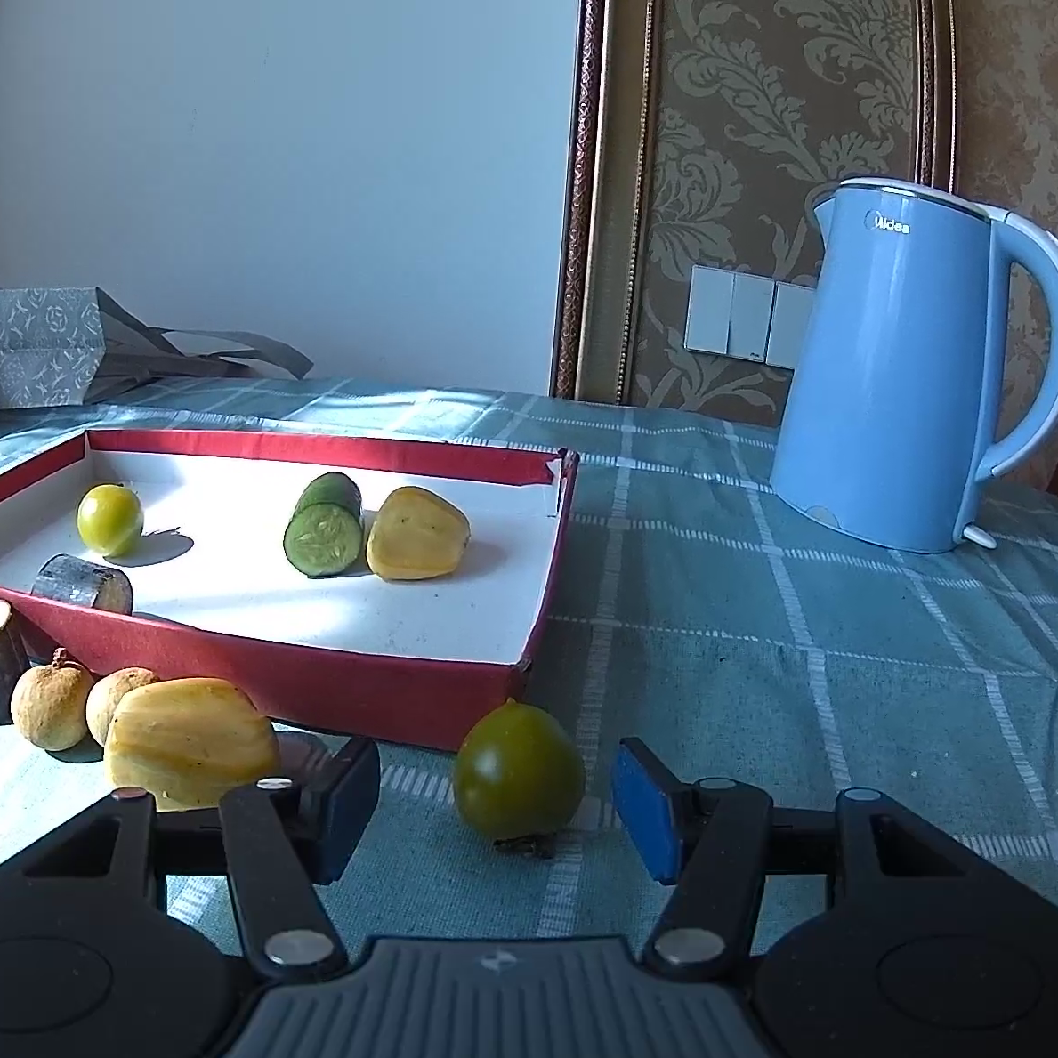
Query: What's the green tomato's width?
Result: It measures about 3.5 centimetres.
